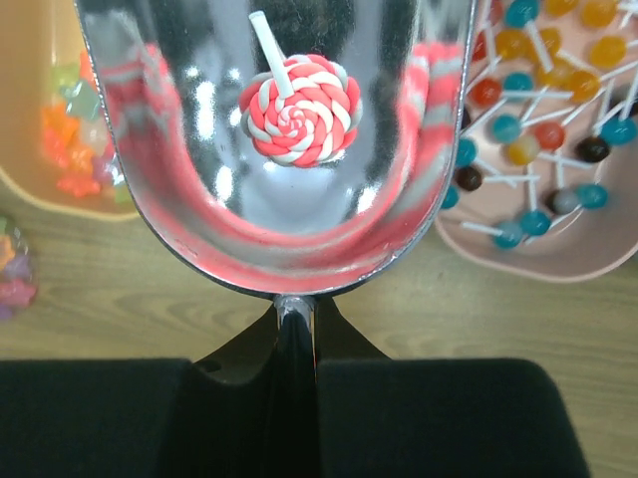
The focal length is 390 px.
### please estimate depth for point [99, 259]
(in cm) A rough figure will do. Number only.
24

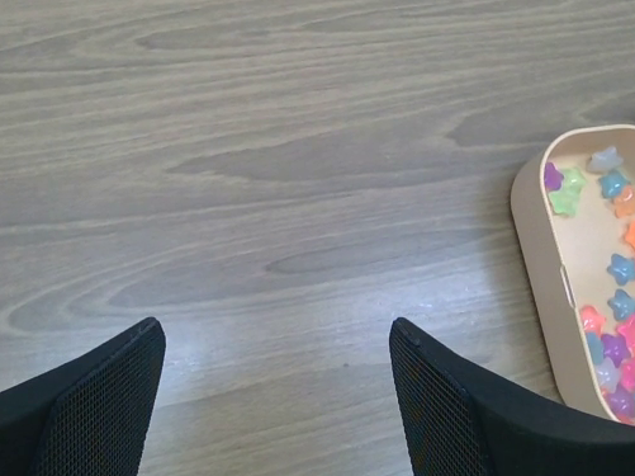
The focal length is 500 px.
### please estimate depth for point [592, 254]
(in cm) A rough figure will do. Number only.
34

